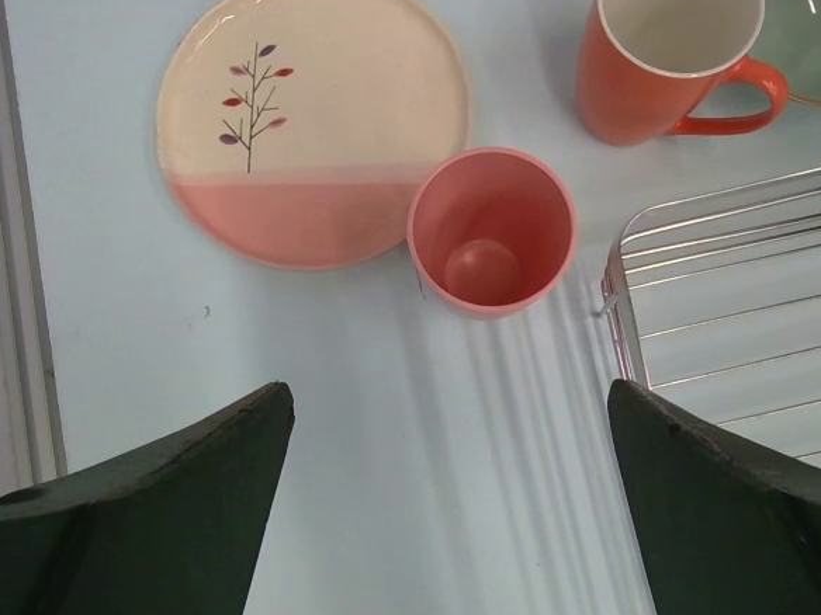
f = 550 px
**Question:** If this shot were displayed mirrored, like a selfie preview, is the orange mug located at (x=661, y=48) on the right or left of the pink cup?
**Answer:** Left

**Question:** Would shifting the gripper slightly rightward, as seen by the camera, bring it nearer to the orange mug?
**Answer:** Yes

